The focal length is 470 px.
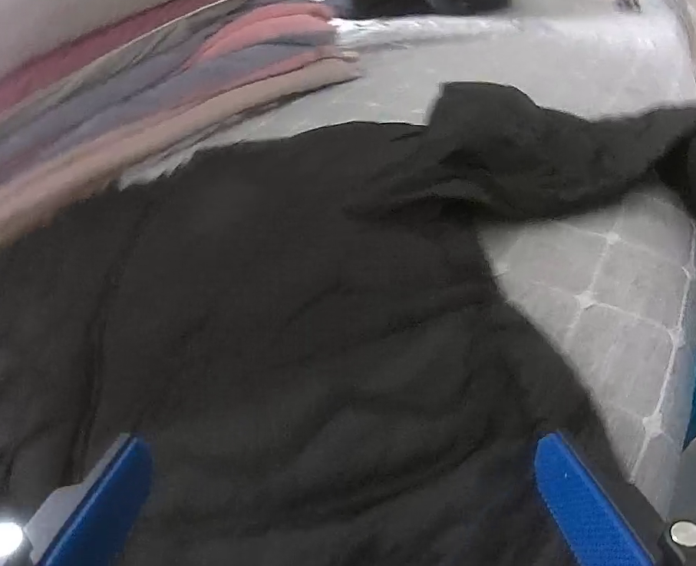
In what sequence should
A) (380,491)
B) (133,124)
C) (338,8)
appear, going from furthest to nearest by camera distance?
1. (338,8)
2. (133,124)
3. (380,491)

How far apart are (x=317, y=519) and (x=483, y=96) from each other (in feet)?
1.331

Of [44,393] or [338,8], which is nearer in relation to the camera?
[44,393]

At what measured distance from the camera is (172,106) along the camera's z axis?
647 mm

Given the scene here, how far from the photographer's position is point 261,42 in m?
0.641

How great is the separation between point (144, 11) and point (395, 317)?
0.597 metres

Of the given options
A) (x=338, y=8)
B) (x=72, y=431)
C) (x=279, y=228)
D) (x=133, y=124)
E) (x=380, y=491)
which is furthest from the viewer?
(x=338, y=8)

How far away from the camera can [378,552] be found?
0.585 feet

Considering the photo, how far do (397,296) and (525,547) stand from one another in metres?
0.180

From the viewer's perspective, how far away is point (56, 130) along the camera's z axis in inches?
23.74

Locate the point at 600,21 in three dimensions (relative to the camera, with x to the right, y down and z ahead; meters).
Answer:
(0.513, -0.543, 0.759)

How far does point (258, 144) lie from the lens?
0.558 meters

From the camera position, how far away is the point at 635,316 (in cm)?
27.7

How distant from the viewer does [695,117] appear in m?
0.315

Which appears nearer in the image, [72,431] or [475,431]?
[475,431]

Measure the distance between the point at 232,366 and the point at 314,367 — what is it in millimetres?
66

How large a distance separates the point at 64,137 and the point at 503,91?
622 mm

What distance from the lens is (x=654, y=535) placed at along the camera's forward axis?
0.206ft

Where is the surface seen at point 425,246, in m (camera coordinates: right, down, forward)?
(0.055, -0.026, 0.333)

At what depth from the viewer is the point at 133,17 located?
56.3cm

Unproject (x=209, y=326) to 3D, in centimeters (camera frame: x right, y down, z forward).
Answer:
(-10.3, 3.2, 34.2)

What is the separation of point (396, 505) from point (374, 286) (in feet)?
0.526

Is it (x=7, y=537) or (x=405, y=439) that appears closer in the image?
(x=7, y=537)
